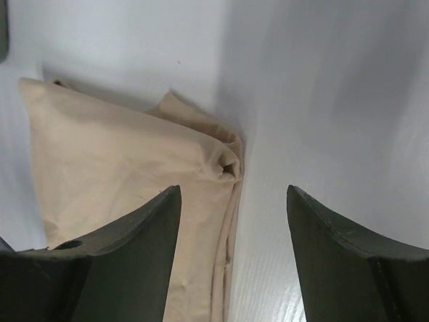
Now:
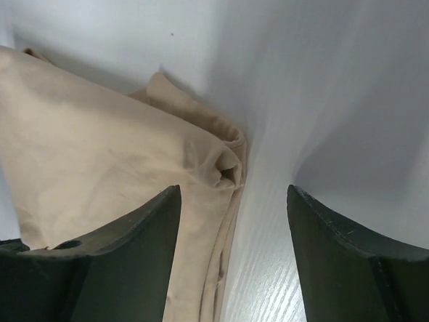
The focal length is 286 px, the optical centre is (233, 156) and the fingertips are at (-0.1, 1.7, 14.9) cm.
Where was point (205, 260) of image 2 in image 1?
[214, 245]
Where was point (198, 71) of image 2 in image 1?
[202, 90]
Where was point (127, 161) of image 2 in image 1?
[145, 167]
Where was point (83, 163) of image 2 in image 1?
[108, 172]
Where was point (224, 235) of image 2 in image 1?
[229, 223]
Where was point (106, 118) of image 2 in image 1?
[126, 132]
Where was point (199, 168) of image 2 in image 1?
[205, 167]
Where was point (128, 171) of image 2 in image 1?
[146, 175]
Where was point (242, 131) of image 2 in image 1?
[239, 134]
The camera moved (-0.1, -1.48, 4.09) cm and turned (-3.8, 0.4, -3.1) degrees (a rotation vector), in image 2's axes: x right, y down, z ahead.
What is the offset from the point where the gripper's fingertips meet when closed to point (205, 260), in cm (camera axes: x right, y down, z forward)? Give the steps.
Same point in image 1: (214, 245)
Lens distortion: small
With the camera's turn undone = (214, 245) rotated by (3.8, -0.4, 3.1) degrees = (208, 223)
Disparity in y = 223 − 260 = -37 px
Pixels from centre = 223 − 156 = 67 px
Depth = (focal length × move down − pixels from centre × move ahead) ÷ disparity = (286 × (-1.48) − 67 × 4.09) ÷ (-37) = (-423.28 − 274.03) ÷ (-37) = -697.31 ÷ (-37) = 18.8 cm
Right of the camera = (x − centre x) × depth ÷ focal length = (205 − 233) × 18.8 ÷ 286 = -1.8 cm
Down from the camera = (y − centre y) × depth ÷ focal length = (260 − 156) × 18.8 ÷ 286 = 6.8 cm
From the fingertips = (right, down, depth) − fingertips = (-1.8, 6.8, 18.8) − (-0.1, 1.7, 14.9) = (-1.7, 5.1, 3.9) cm
Is that point where the fingertips would close? no
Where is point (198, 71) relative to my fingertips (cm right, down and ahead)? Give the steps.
Same point in image 1: (202, 90)
Lens distortion: small
With the camera's turn undone = (202, 90) rotated by (3.8, -0.4, 3.1) degrees = (204, 68)
Disparity in x = 204 − 198 = 6 px, too small to triangulate
Depth by eye ≈ 17.4 cm
Right of the camera = (x − centre x) × depth ÷ focal length = (198 − 233) × 17.4 ÷ 286 = -2.1 cm
Down from the camera = (y − centre y) × depth ÷ focal length = (71 − 156) × 17.4 ÷ 286 = -5.2 cm
From the fingertips = (right, down, depth) − fingertips = (-2.1, -5.2, 17.4) − (-0.1, 1.7, 14.9) = (-2.0, -6.9, 2.5) cm
Is that point where the fingertips would close? no
